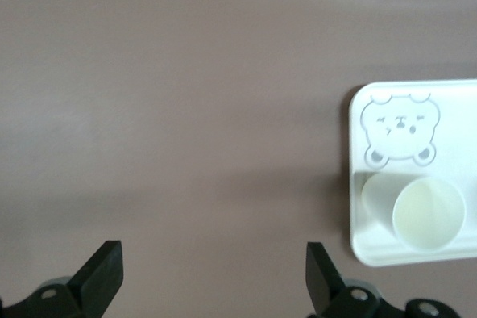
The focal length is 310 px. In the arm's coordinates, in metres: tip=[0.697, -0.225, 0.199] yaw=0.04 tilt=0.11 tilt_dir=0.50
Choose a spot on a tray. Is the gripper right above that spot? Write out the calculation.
Tray: pixel (457, 104)
Spot straight below the gripper: (208, 187)
Gap right in the picture: about 0.309 m
Gap up in the picture: about 0.091 m
Picture right, in the arm's axes = (cos(yaw), sin(yaw)) = (cos(0.04), sin(0.04)) = (0.999, 0.040)
Picture up, in the arm's axes = (-sin(yaw), cos(yaw)) = (-0.040, 0.999)
Move = gap right * picture right + gap up * picture up = 0.309 * (0.999, 0.040) + 0.091 * (-0.040, 0.999) = (0.305, 0.103) m
Target = tip + move = (0.697, -0.225) + (0.305, 0.103) = (1.002, -0.122) m
Distance to move = sqrt(0.305^2 + 0.103^2) = 0.322 m
Lined up (within 0.02 m)? 0.322 >= 0.02, so no
